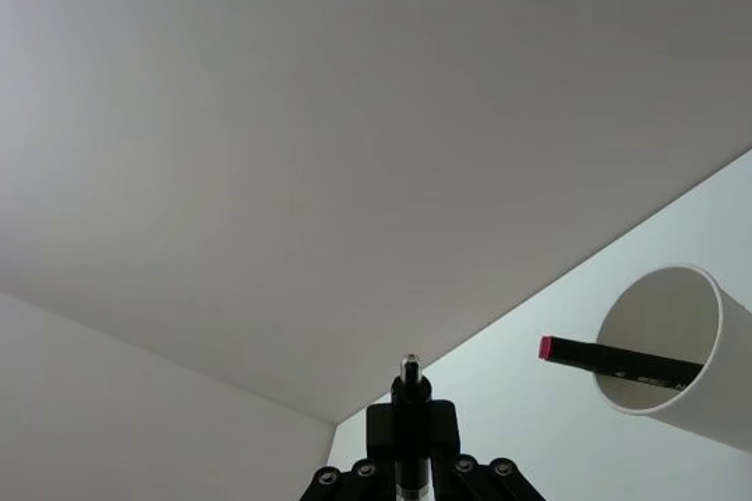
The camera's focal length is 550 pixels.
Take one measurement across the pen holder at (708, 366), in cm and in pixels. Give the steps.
Real size ≈ 7.3 cm
Edges: (703, 435), (744, 307)
Size in the image = sqrt((744 - 703)^2 + (435 - 307)^2) = 134 px
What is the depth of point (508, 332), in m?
0.656
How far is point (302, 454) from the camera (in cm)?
97.3
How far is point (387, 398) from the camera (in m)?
0.912
